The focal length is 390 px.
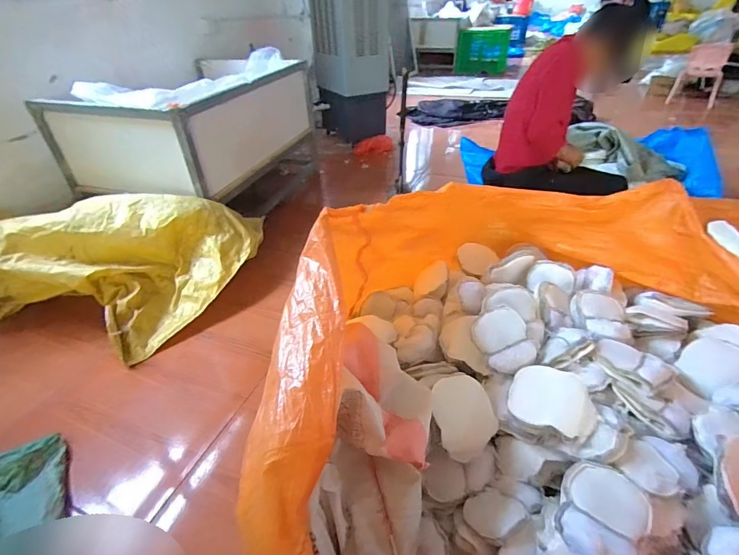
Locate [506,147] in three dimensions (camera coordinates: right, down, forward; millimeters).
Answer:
(541, -512, 1545)

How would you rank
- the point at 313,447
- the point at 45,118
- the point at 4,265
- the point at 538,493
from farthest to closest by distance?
1. the point at 45,118
2. the point at 4,265
3. the point at 538,493
4. the point at 313,447

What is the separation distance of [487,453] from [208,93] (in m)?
1.582

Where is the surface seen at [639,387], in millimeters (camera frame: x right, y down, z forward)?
(614, 251, 887)

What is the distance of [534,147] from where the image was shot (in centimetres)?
144.9

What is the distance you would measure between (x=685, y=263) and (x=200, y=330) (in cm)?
156.3

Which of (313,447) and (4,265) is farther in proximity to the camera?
(4,265)

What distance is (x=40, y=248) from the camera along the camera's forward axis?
1.337 m

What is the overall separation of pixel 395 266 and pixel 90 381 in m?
1.041

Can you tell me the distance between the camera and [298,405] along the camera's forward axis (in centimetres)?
63.7

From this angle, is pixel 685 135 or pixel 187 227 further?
pixel 685 135

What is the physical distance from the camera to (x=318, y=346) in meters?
0.682

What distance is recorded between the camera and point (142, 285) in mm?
1438

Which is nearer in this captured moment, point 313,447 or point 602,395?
point 313,447

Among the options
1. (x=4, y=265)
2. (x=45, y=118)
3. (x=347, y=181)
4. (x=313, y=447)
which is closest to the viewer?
(x=313, y=447)

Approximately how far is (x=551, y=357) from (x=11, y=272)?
1741mm

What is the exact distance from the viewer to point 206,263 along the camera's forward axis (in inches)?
59.73

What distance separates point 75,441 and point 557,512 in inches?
52.83

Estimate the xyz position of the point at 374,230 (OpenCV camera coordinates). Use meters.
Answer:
(0.015, -0.138, 1.150)

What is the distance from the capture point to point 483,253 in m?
1.343

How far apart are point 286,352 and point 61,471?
0.797 meters

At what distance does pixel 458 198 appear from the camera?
1.249 m

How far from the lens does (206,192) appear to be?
161.2 centimetres
